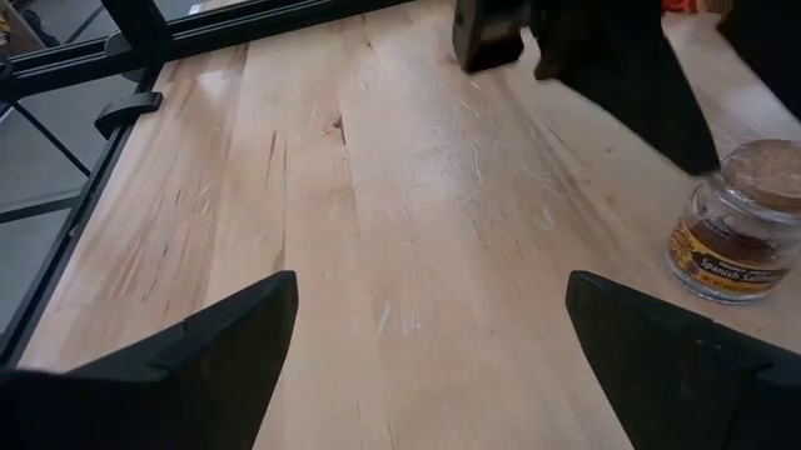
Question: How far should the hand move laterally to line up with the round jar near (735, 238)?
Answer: right by 11.3 cm

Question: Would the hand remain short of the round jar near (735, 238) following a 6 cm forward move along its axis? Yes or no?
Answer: no

